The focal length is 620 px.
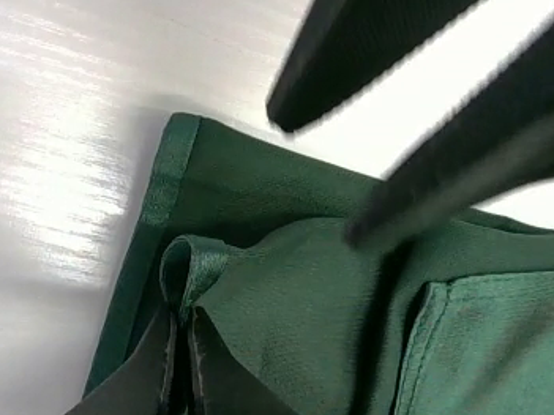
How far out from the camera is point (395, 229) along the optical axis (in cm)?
9.3

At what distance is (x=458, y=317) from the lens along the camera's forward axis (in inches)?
7.84

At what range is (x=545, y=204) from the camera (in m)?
0.225

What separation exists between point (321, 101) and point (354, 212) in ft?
0.275

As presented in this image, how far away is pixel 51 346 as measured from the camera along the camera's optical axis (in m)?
0.149

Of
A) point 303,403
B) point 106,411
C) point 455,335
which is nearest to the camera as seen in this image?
point 106,411

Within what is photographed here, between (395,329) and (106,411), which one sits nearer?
(106,411)

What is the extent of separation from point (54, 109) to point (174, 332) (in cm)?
6.5

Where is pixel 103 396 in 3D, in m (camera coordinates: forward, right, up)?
(0.088, -0.026, -0.028)

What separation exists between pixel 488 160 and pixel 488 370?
15.0cm

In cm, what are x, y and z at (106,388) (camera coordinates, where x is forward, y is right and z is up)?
(9.1, -2.6, -2.8)

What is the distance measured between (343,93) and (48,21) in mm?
83

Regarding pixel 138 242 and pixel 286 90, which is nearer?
pixel 286 90

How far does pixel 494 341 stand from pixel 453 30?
10.0 cm

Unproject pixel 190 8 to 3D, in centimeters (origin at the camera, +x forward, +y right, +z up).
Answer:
(16.4, -2.3, 5.2)

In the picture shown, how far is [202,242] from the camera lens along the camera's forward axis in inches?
5.88

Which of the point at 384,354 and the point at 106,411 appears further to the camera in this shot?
the point at 384,354

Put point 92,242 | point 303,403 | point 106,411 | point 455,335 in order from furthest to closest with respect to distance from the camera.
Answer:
point 455,335, point 303,403, point 92,242, point 106,411

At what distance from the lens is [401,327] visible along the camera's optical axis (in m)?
0.189

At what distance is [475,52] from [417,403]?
111 millimetres

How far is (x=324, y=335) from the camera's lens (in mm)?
179

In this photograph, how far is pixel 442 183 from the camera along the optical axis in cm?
8.4

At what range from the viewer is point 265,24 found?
17.5 cm
